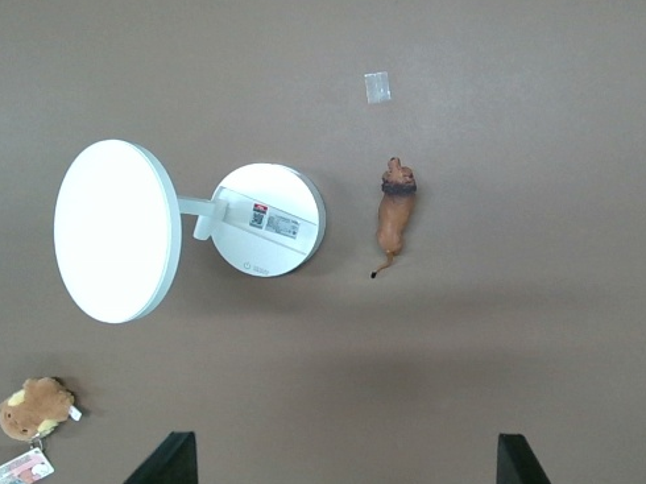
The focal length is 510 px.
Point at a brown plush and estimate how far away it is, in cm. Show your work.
Location: (32, 412)
Edge pixels: (19, 392), (53, 429)
Span in pixels = √((53 − 19)² + (429 − 392)²) = 50 px
True span ≈ 5.6 cm
Depth = focal length × true span ÷ span in pixels = 510 × 5.6 ÷ 50 = 57.1 cm
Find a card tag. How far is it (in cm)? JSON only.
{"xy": [27, 470], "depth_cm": 61.6}
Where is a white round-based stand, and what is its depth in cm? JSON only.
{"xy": [120, 207], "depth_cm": 31.7}
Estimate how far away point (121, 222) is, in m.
0.32
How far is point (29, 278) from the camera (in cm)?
58.8
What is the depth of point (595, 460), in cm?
56.3
